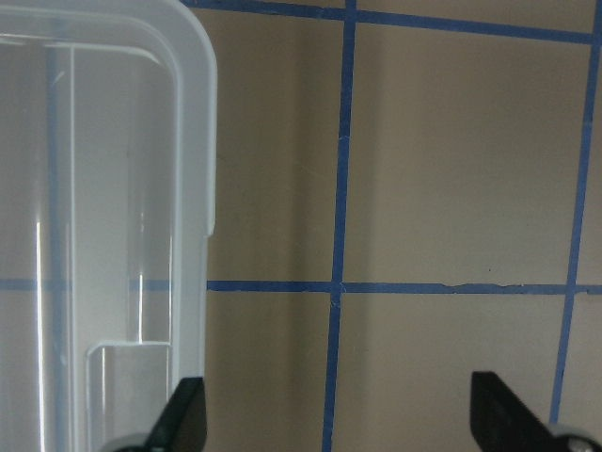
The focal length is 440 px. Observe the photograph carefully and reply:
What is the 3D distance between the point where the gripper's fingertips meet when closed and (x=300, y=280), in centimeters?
23.8

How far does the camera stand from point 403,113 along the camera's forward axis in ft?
1.275

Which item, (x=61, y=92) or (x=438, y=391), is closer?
(x=61, y=92)

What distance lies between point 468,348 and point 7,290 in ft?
1.379

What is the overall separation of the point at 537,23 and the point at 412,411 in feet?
1.252

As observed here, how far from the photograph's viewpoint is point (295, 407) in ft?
1.359

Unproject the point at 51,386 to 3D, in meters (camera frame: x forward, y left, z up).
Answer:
(0.381, 0.220, -0.140)

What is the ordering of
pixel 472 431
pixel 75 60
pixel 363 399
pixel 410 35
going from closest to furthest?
1. pixel 472 431
2. pixel 75 60
3. pixel 410 35
4. pixel 363 399

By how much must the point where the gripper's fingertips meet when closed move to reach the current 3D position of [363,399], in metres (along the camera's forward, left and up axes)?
(0.262, -0.047, -0.110)

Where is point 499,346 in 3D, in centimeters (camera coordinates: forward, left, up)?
(43.3, -19.5, -11.9)

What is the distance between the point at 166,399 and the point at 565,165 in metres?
0.432

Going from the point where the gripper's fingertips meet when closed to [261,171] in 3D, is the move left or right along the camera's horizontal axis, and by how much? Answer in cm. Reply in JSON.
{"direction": "left", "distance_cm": 4.8}

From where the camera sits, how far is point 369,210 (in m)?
0.397

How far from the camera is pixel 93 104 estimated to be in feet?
1.163

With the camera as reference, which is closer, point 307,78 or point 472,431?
point 472,431

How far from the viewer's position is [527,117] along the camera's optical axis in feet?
1.325

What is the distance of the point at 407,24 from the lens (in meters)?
0.378

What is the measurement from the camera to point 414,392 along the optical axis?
42.8 centimetres

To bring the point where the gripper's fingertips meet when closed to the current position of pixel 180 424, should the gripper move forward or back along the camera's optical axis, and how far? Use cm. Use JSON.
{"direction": "back", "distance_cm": 4.3}

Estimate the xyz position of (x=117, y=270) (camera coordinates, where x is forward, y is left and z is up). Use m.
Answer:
(0.375, 0.159, -0.038)

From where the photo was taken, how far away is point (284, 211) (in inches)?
15.24

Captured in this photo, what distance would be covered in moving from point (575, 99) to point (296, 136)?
0.869 ft

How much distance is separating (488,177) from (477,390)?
0.308 metres

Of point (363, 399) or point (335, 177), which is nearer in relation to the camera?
point (335, 177)

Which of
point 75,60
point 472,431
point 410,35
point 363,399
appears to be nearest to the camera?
point 472,431

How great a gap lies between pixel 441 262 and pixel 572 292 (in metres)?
0.144

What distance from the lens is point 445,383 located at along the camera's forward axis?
16.97 inches
